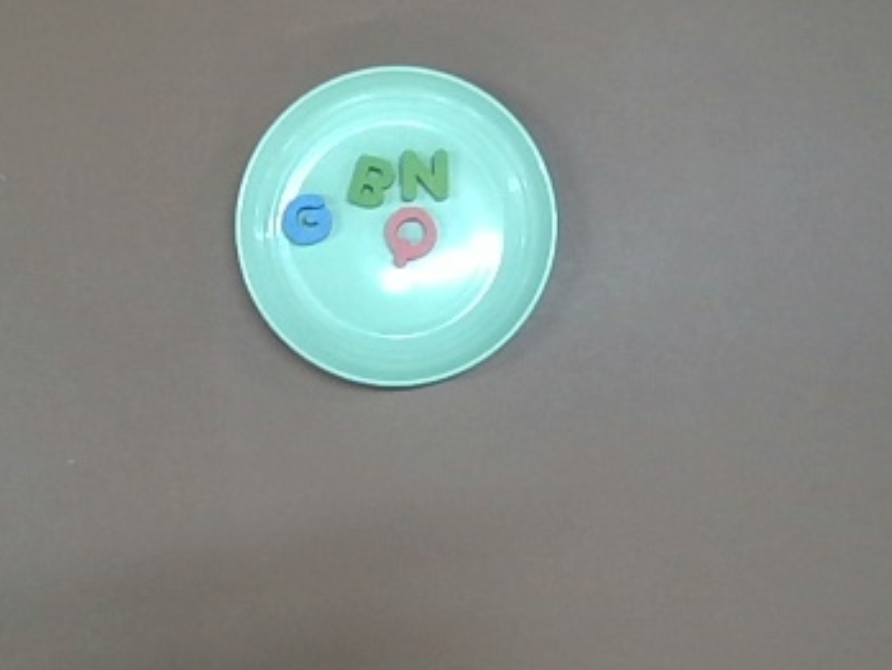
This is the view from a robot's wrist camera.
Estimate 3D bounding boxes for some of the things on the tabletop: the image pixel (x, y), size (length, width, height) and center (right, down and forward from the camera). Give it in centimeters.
- light green plate: [397, 226], [19.3, 19.3, 1.7], [-3.2, -6.8, 62.8] cm

